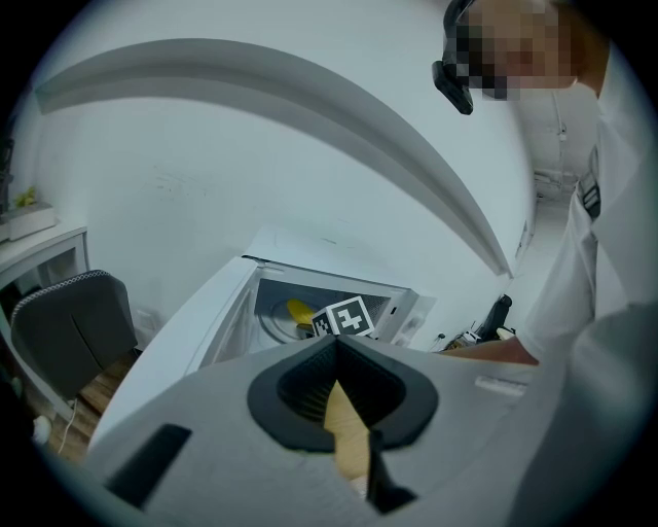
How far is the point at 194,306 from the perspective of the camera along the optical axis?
9.1 cm

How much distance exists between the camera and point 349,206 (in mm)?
607

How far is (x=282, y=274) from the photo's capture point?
22.9 cm

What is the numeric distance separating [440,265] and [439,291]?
0.259m

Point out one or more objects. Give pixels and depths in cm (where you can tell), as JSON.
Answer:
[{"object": "grey chair", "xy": [72, 330]}, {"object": "corn", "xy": [299, 312], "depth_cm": 40.1}]

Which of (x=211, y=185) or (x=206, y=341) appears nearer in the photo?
(x=206, y=341)

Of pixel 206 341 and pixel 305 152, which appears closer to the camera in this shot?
pixel 206 341

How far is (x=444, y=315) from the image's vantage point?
125.8cm

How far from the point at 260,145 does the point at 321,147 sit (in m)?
0.215

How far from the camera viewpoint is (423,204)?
72.1 cm

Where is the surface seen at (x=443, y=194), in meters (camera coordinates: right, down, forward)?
(0.649, -0.394, 0.744)

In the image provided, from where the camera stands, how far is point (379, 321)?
0.362 meters

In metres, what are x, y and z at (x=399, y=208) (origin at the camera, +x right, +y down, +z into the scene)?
(0.323, -0.255, 0.684)

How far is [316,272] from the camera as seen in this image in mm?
247

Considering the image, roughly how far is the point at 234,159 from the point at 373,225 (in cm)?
60.5

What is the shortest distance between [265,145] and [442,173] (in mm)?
770

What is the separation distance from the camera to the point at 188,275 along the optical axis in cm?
47.8

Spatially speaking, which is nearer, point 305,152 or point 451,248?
point 305,152
